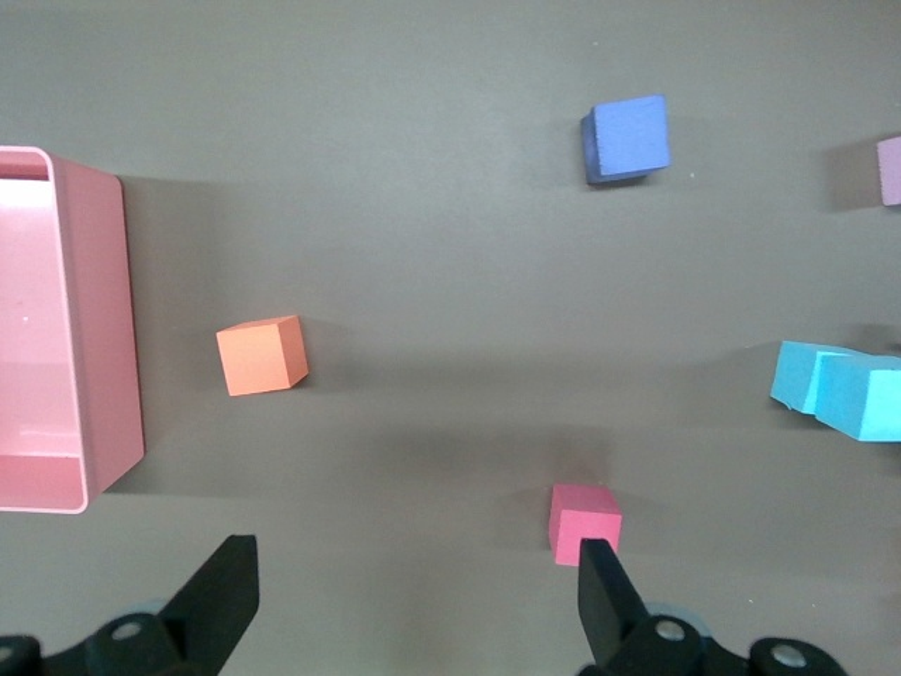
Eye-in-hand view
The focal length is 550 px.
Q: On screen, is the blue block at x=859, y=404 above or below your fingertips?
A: Above
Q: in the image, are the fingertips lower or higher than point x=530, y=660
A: Higher
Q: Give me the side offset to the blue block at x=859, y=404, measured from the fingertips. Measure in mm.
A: Right 343 mm
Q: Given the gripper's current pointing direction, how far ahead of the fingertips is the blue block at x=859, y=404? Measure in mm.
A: Approx. 282 mm
